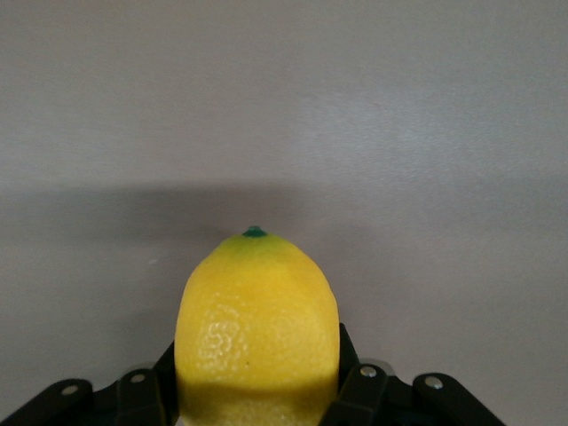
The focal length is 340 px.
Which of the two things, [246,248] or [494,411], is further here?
[494,411]

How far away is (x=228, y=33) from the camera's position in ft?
0.585

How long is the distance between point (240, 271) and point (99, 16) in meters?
0.161

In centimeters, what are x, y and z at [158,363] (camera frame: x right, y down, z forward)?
(-4.7, 5.4, 12.4)

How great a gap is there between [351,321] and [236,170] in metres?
0.106

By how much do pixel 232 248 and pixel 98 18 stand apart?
0.150 m

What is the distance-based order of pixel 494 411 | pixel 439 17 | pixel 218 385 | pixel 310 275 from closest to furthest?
1. pixel 218 385
2. pixel 310 275
3. pixel 439 17
4. pixel 494 411

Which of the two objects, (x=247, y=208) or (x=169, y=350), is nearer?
(x=169, y=350)

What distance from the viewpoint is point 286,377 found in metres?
0.100

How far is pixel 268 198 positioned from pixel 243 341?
0.098 metres

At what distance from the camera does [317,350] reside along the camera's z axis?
0.350ft

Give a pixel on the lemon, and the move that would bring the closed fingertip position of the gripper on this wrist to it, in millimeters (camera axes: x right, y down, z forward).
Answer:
(257,333), offset (2, -25, -63)

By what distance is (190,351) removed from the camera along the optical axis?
107 millimetres

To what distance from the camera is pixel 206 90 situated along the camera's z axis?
18.2 cm

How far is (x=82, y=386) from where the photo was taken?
0.352 feet

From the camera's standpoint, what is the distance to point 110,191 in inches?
7.41

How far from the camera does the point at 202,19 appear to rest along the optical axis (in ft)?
0.582

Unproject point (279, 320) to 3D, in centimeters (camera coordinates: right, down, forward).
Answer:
(-0.2, 3.2, 10.4)
